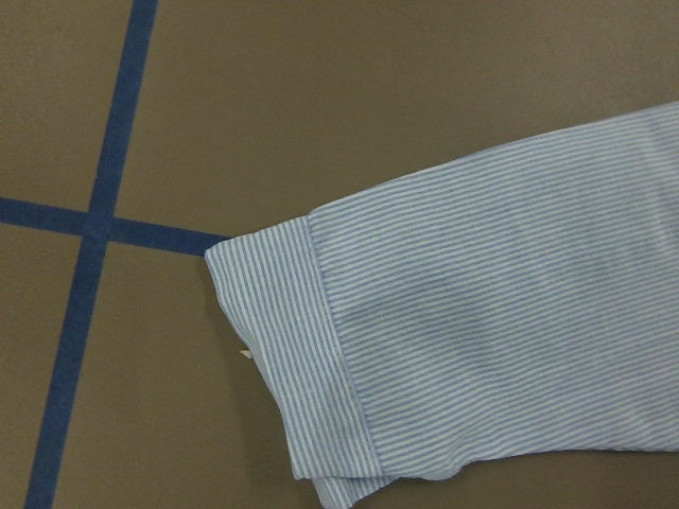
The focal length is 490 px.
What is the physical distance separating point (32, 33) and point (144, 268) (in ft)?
0.347

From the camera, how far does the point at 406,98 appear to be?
0.709 ft

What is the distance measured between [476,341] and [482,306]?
15 millimetres

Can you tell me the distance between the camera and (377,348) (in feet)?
0.657

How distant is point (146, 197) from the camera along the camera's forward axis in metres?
0.198

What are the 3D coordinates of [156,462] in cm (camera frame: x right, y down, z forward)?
(-7.0, 7.9, 18.9)

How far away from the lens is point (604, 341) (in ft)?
0.712

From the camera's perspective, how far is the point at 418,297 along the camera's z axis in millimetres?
206

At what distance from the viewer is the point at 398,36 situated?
0.218 meters

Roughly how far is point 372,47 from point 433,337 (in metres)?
0.128

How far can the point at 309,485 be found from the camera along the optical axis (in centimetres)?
19.6

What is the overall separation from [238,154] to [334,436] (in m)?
0.120

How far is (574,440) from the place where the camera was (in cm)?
21.0

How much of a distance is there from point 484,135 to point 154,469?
19.4 centimetres

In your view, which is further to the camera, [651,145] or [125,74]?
[651,145]

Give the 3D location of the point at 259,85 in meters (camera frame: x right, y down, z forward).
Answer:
(-0.034, -0.073, 0.208)

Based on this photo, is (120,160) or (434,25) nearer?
(120,160)

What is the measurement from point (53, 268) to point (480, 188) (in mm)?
177

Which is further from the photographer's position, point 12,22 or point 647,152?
point 647,152

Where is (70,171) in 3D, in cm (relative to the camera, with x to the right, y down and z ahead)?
(-10.6, -3.4, 19.5)

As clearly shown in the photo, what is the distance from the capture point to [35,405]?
185 millimetres
